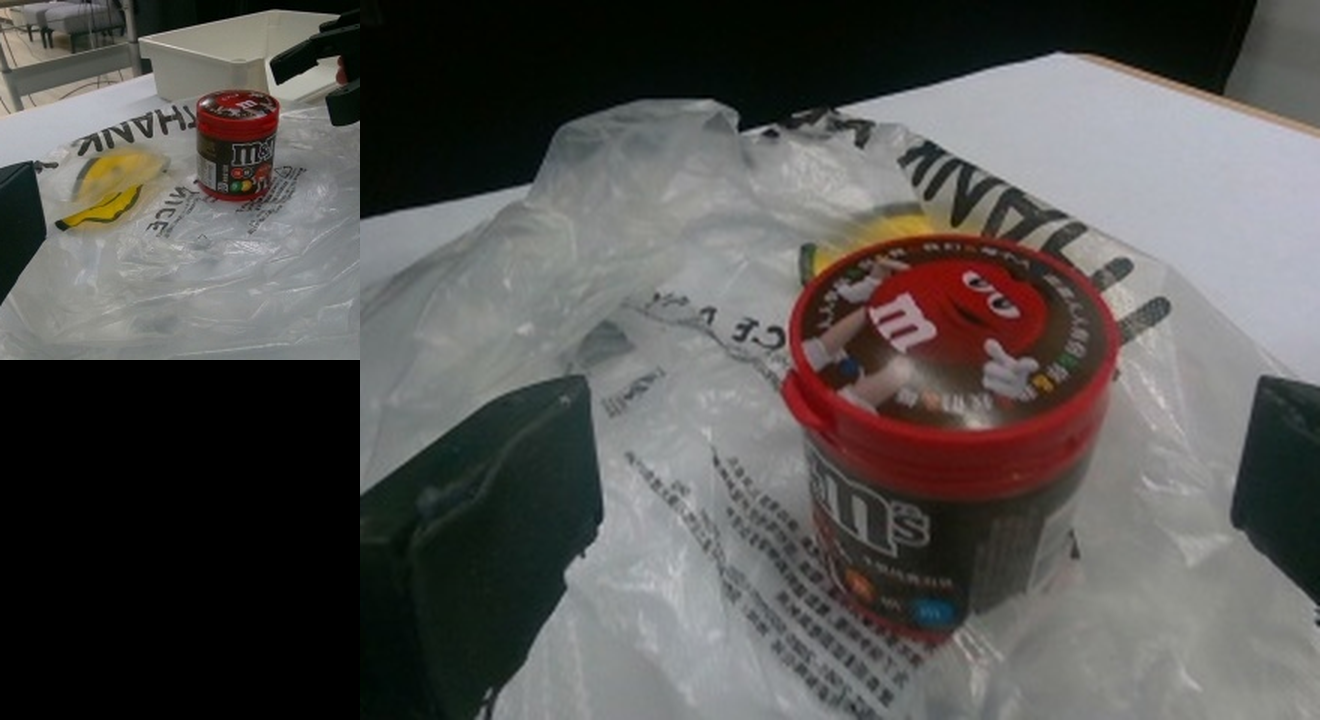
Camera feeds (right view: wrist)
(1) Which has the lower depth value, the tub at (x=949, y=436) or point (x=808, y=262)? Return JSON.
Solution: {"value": "tub at (x=949, y=436)"}
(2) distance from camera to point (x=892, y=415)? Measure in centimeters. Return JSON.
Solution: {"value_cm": 11.0}
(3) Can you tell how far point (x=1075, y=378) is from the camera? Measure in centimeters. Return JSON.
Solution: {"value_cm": 11.2}
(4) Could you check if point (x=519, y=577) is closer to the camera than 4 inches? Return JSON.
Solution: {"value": true}
